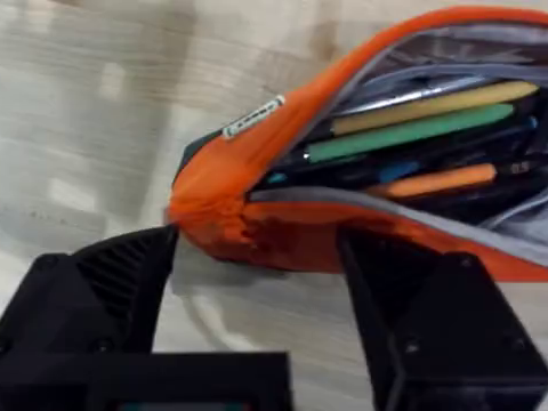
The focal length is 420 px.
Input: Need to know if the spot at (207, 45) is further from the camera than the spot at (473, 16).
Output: yep
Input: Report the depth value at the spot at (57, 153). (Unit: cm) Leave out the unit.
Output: 26.9
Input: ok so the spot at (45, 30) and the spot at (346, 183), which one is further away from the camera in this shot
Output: spot at (45, 30)
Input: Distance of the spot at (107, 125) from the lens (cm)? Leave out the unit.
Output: 26.5
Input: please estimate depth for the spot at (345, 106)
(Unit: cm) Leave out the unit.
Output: 22.7
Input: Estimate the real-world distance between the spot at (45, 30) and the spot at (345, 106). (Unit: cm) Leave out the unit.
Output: 19.6
